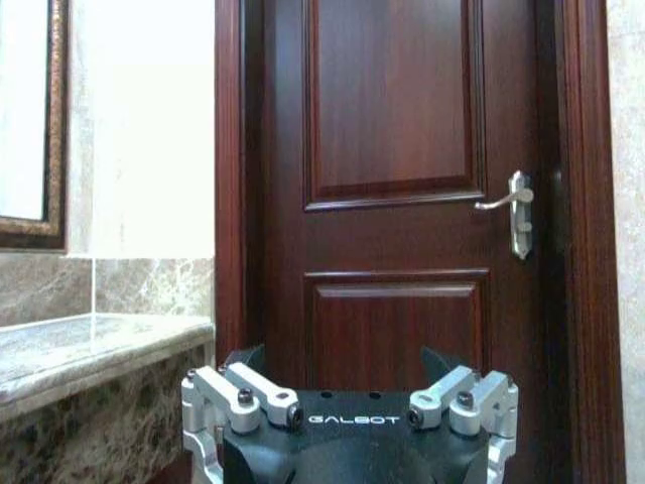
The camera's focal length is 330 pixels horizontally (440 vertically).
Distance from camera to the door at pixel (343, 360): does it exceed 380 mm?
Yep.
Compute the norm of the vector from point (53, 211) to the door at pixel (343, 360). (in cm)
~72.9 cm.
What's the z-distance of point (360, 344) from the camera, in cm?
~80.1 cm.
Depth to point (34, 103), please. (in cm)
~73.1 cm.
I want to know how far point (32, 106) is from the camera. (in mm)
~726 mm.
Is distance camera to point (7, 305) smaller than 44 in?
Yep.
